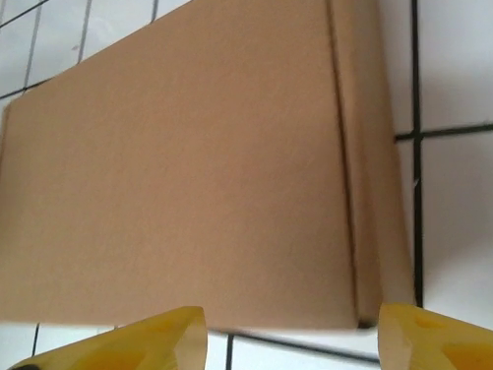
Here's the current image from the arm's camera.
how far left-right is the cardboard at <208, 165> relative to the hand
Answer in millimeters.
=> 36 millimeters left
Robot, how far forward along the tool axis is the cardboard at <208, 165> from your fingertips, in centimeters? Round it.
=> about 9 centimeters
